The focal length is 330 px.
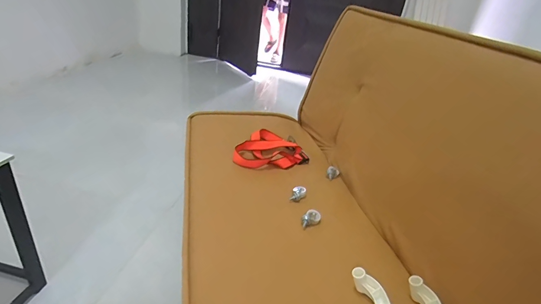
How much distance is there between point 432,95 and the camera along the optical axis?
0.792 meters

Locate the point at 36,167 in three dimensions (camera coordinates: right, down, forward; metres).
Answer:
(-1.477, 0.097, 2.056)

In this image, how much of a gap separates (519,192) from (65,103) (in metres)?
2.759

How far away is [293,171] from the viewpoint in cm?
105.6

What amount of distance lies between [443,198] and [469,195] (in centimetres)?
5.9

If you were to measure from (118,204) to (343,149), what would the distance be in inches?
35.18

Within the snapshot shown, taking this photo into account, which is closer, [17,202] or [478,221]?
[478,221]

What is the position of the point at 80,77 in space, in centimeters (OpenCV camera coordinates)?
(-148.0, -57.9, 254.0)

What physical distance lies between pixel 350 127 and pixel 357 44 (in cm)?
29.9

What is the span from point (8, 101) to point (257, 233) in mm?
2279

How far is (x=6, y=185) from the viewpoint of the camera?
31.23 inches

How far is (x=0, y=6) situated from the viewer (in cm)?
218.5

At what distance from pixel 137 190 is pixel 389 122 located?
100.5cm

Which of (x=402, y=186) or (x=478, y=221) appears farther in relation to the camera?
(x=402, y=186)

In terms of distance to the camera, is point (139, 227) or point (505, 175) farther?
point (139, 227)

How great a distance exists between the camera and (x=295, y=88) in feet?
7.546

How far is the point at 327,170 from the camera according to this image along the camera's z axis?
1.047m

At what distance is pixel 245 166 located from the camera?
1.040m

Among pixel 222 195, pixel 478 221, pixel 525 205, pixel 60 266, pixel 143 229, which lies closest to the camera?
pixel 525 205

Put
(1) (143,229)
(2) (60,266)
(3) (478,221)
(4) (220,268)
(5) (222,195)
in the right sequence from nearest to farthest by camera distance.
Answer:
(3) (478,221) → (4) (220,268) → (5) (222,195) → (2) (60,266) → (1) (143,229)

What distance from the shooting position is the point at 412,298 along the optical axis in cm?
66.8

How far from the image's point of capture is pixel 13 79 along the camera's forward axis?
2.225m

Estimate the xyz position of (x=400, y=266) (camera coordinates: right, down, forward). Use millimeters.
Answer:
(303, 267, 758)
